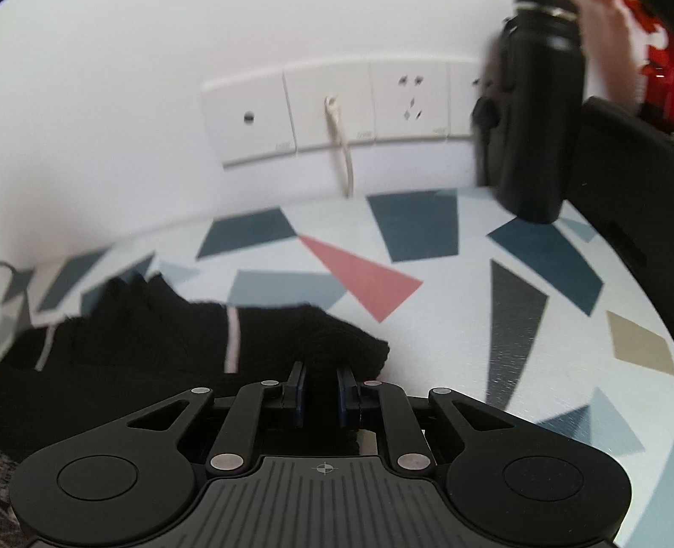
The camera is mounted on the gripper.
Question: how far is the wall socket panel at (355, 92) from the table at (421, 269) in real life
Measure in m.
Answer: Measured point to point, the table at (421, 269) and the wall socket panel at (355, 92) are 0.193 m apart.

Question: Can you tell if the wall socket panel at (355, 92) is closer to the camera than the black bottle at (536, 116)?
Answer: no

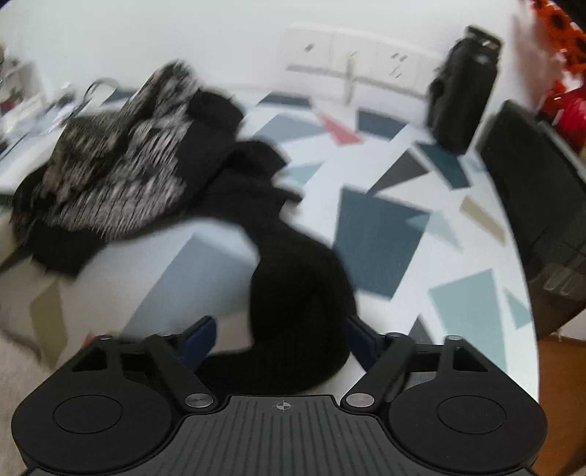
Question: how far is the spot at (236, 409) from the tablecloth at (458, 293) in real life
Measure in m.
Answer: Measured point to point, the tablecloth at (458, 293) and the spot at (236, 409) are 0.266 m apart.

Question: Can you tell if the sweater at (121, 172) is closer to the camera than the spot at (344, 467)?
Answer: no

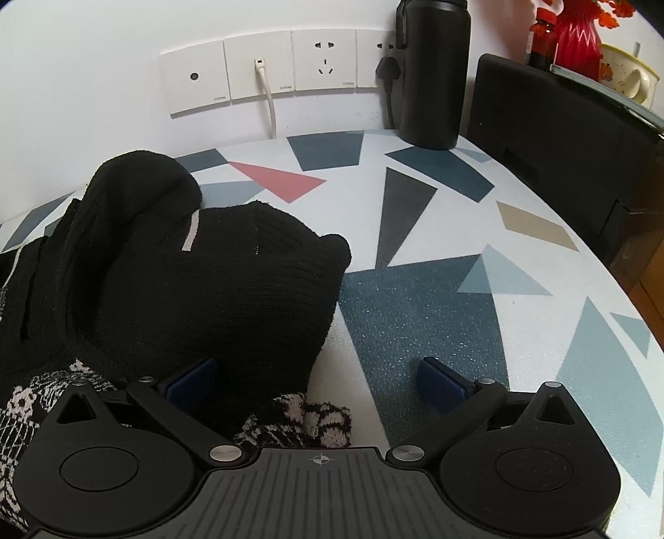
Question: how far is the wall sockets at (265, 69) from the table at (436, 231) in real life
Measure in m.
Answer: Measured point to point, the table at (436, 231) and the wall sockets at (265, 69) are 0.304 m apart.

Question: Can you tell if the tall black bottle at (434, 70) is closer to the camera than the table at (436, 231)?
Answer: no

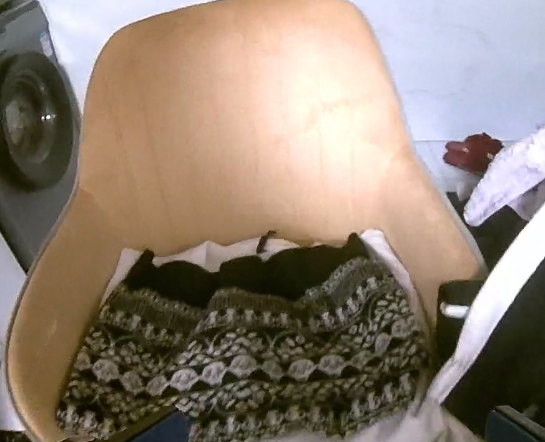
Question: how far is the grey washing machine at (7, 127) from the folded black-and-white patterned garment at (247, 358) in real life
Measure in m.
Answer: Measured point to point, the folded black-and-white patterned garment at (247, 358) and the grey washing machine at (7, 127) are 1.208 m apart.

Question: Can you tell if the spot at (90, 57) is closer to the camera than the folded black-and-white patterned garment at (247, 358)?
Answer: no

